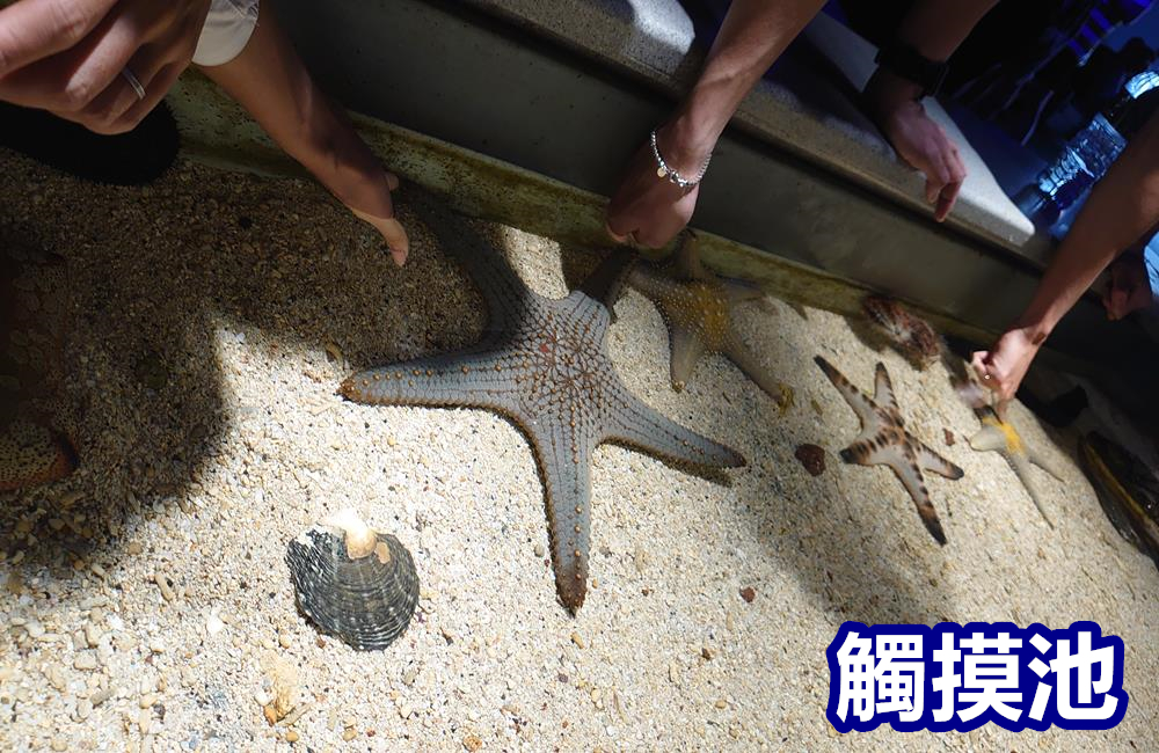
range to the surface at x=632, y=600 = 23.0 inches
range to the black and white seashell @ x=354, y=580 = 18.5 inches
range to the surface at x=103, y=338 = 19.3 inches
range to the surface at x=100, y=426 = 18.4 inches
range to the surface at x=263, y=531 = 19.2 inches
